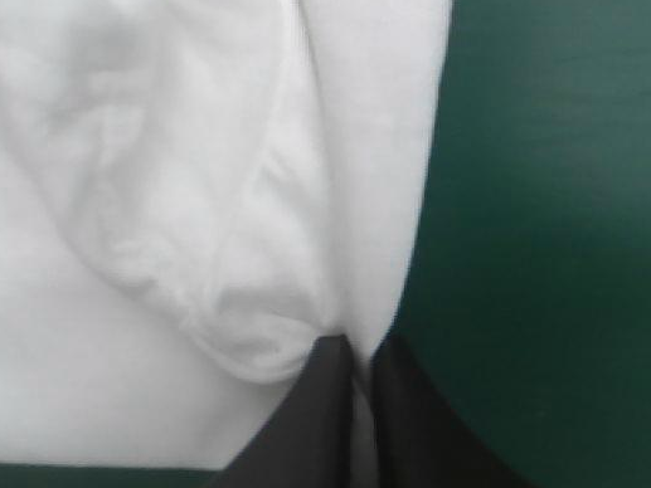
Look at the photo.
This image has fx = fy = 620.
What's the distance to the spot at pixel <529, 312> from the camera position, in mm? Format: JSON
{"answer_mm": 125}
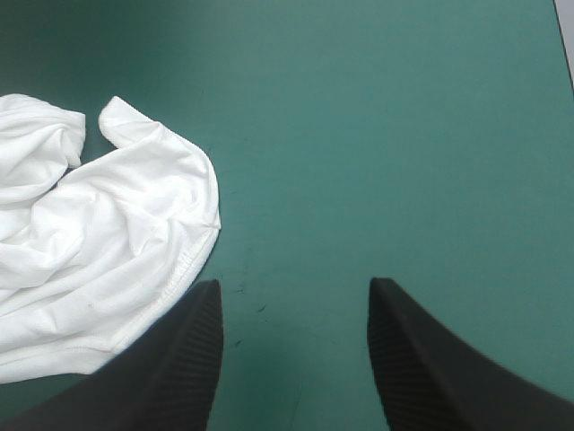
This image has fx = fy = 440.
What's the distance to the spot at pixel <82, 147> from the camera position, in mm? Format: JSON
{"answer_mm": 403}
